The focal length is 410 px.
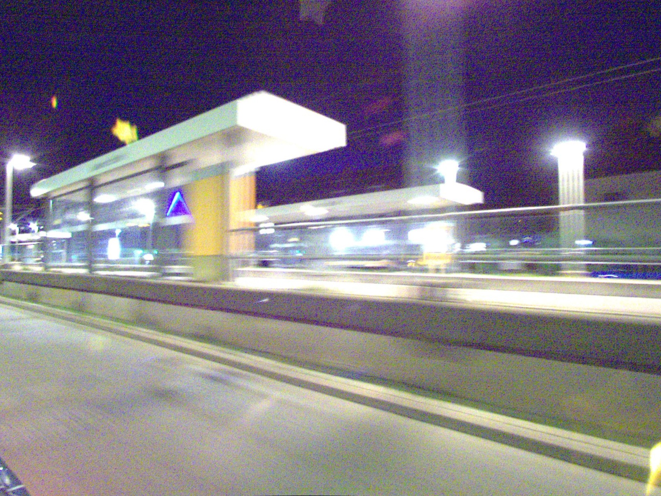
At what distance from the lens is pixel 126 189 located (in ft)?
39.8

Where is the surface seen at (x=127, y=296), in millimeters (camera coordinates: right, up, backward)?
(-4307, -989, -8527)

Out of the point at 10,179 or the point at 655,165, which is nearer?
the point at 10,179

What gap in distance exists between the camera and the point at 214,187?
705cm

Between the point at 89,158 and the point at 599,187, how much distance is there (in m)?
25.7

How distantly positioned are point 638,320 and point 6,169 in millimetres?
18601

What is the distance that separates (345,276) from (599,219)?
56.3 ft

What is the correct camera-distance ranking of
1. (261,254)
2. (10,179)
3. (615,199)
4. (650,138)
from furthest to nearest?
(650,138) → (10,179) → (261,254) → (615,199)

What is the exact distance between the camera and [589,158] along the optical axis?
25881 mm

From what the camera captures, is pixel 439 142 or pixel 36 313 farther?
pixel 36 313

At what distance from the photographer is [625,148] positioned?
25177 millimetres

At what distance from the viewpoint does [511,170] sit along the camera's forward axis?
164ft

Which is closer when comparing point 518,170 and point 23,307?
point 23,307

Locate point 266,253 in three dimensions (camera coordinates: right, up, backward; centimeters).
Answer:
(-95, -7, -606)

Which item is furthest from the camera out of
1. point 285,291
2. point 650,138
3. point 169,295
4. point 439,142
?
point 650,138

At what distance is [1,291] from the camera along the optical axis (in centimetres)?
1450

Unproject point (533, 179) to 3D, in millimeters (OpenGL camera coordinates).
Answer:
(23258, 7645, -48620)

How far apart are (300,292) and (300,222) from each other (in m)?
0.96

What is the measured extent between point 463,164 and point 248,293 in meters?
40.9

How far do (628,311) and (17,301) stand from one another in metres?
14.5

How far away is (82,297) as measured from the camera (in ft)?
32.7

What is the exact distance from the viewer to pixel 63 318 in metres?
9.12

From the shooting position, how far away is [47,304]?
11096 mm
